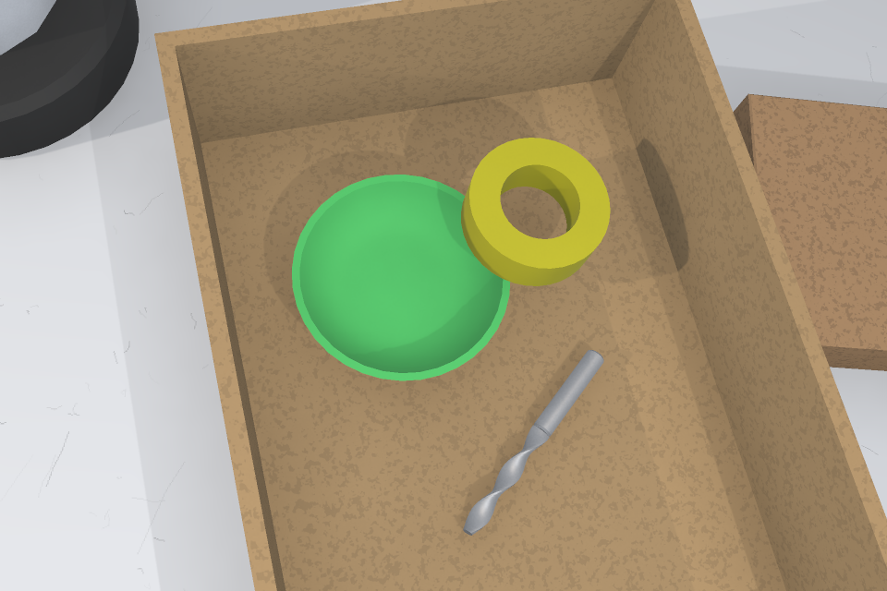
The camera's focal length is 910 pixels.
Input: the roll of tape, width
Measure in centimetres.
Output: I'd estimate 5.5 cm.
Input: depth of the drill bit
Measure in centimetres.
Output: 35.9 cm.
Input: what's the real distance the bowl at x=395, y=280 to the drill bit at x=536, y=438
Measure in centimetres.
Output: Best guess: 8.5 cm.
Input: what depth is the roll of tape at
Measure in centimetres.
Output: 36.8 cm or so.
